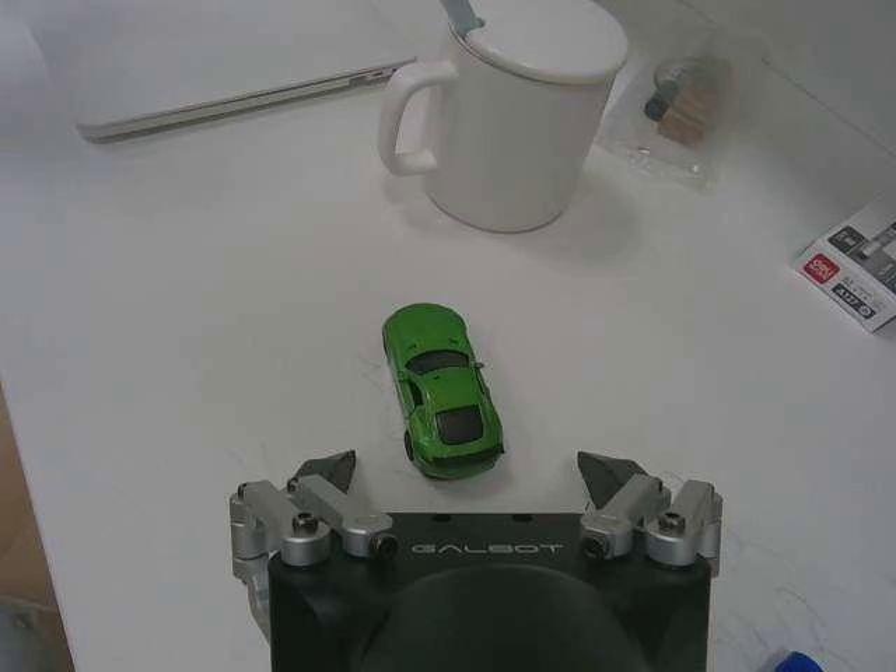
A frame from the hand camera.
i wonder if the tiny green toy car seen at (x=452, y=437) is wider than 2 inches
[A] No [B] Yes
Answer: [A] No
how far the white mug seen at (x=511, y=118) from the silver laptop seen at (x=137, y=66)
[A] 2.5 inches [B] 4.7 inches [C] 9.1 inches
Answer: [C] 9.1 inches
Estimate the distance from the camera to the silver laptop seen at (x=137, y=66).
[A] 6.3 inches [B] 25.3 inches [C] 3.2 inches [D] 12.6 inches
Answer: [D] 12.6 inches
